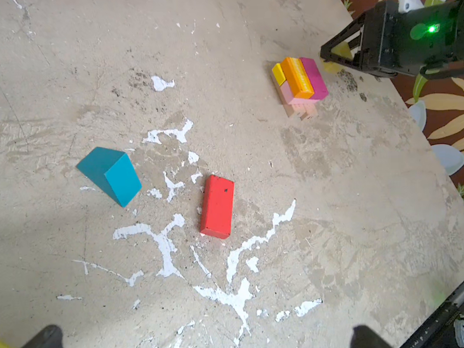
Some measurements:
Q1. Moving the center of a region of interest from the red block at pixel (217, 206) over to the teal wedge at pixel (111, 174), is the horizontal move to the left or right?
A1. left

Q2. Would it be false to say the teal wedge at pixel (111, 174) is to the left of the red block at pixel (217, 206) from the camera's view?
A2. no

